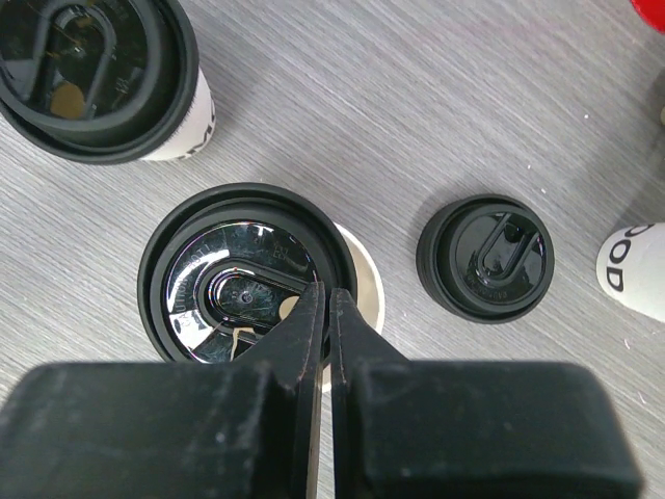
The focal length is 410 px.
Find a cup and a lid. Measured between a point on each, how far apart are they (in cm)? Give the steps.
Cup: at (631, 257), depth ≈ 27.7 cm
Lid: at (485, 252), depth ≈ 26.6 cm
Difference across the image ≈ 10.5 cm
Depth difference = 27.7 − 26.6 = 1.1 cm
Distance = √(difference across the image² + depth difference²) = √(10.5² + 1.1²) = 10.6 cm
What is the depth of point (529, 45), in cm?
29.6
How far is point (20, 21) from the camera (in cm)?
16.0
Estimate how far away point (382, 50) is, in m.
0.289
